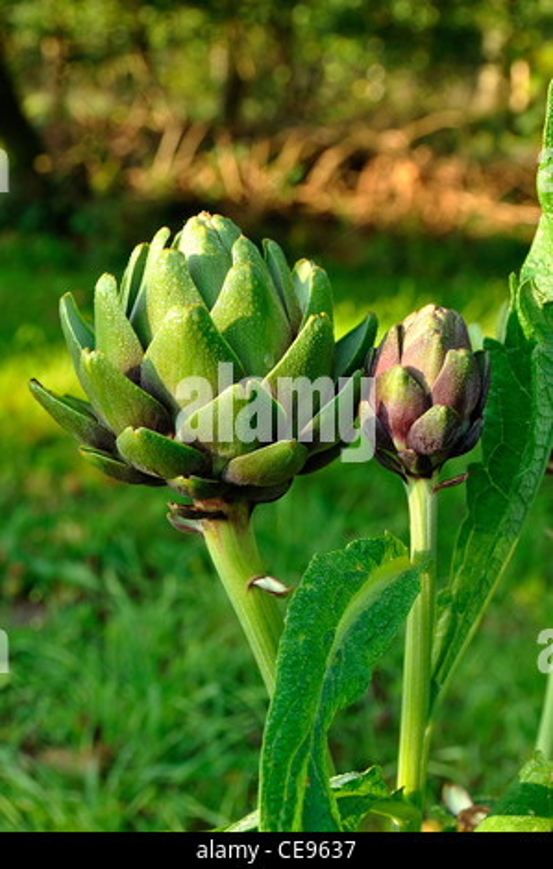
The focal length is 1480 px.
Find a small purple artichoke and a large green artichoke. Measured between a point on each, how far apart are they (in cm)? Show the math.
Small purple artichoke: pixel (428, 392), depth ~ 48.1 cm
Large green artichoke: pixel (204, 342), depth ~ 46.9 cm
Offset in the image plane ~ 7.4 cm
Depth offset = 48.1 - 46.9 = 1.2 cm
Straight-line distance = sqrt(offset in the image plane**2 + depth offset**2) = sqrt(7.4**2 + 1.2**2) = 7.5 cm
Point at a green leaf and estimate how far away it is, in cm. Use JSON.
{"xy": [326, 672], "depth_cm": 44.9}
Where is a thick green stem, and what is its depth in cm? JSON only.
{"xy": [417, 646], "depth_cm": 50.6}
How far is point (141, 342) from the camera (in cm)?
49.2
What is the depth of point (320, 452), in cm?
49.0
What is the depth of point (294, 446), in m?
0.469
